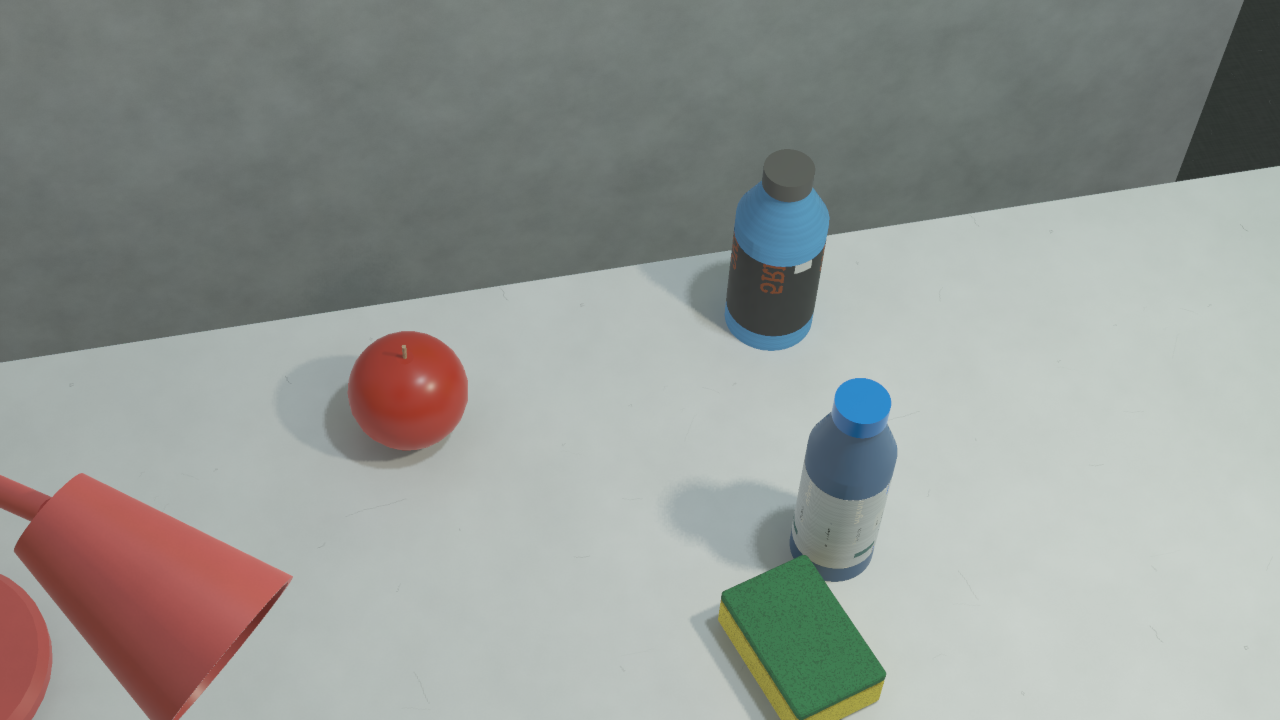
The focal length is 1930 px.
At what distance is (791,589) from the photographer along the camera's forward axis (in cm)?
107.5

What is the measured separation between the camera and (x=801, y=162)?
112.4cm

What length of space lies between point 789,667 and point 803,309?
0.807 feet

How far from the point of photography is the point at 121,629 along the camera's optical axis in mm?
732

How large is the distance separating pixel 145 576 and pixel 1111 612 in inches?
23.44

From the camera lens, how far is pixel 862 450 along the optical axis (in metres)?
1.02

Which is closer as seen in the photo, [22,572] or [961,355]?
[22,572]

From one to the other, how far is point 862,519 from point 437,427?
25.2cm

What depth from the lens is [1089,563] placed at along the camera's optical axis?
3.702 feet

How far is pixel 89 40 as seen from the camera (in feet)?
4.79

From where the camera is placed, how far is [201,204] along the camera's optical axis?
5.334ft

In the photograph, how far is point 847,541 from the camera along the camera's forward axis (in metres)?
1.08

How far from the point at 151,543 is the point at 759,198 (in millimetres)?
498

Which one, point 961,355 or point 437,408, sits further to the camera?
point 961,355

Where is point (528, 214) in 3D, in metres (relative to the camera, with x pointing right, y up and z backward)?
(-0.100, 0.130, -1.730)

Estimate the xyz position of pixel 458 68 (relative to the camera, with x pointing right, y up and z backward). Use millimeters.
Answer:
(-147, 236, -1569)

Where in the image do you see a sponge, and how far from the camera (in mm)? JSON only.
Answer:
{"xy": [801, 644], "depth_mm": 1054}

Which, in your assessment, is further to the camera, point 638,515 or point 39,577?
point 638,515
